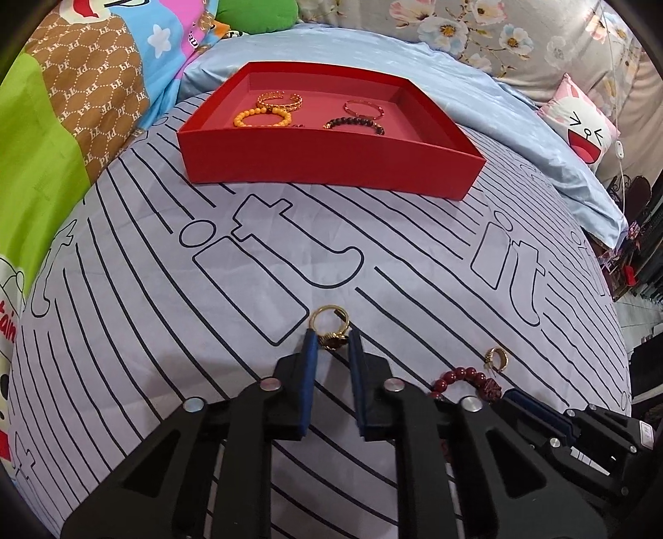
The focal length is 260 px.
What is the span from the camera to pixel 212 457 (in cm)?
5.6

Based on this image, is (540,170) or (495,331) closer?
(495,331)

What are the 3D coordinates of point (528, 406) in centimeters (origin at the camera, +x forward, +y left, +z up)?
(9.6, -11.2, -7.8)

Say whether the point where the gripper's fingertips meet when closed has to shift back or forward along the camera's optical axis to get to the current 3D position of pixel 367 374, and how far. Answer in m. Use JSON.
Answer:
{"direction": "back", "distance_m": 0.045}

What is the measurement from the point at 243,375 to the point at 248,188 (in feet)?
0.44

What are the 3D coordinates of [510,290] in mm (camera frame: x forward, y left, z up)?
(164, -140, -16)

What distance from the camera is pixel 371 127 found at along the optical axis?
0.860ft

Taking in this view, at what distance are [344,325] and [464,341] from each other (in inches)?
3.01

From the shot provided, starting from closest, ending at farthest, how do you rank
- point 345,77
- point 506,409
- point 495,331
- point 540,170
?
1. point 506,409
2. point 495,331
3. point 345,77
4. point 540,170

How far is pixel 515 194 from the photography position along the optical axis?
246mm

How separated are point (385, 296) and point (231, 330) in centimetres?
8.8

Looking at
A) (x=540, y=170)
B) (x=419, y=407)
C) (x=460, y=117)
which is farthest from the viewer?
(x=540, y=170)

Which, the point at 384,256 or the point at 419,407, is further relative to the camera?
the point at 384,256

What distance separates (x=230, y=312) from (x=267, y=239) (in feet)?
0.17

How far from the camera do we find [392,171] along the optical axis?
181 mm

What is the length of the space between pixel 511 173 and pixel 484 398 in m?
0.31

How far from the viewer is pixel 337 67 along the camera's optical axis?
0.921 ft

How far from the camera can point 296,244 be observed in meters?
0.16

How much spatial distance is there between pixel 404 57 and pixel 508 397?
802 millimetres

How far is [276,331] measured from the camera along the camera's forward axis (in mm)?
127

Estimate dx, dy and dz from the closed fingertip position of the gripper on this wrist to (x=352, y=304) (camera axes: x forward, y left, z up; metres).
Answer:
(0.011, -0.012, 0.016)

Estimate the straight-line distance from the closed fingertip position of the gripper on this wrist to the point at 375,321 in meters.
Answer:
0.03

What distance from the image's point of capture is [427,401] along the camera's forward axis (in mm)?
68

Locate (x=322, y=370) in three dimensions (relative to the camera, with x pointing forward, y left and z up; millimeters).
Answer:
(120, 5, -50)

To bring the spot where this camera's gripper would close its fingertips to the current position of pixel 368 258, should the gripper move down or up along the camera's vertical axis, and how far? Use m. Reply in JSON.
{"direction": "up", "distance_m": 0.042}

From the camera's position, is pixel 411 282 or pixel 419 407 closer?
pixel 419 407

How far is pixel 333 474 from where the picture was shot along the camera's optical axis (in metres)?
0.09
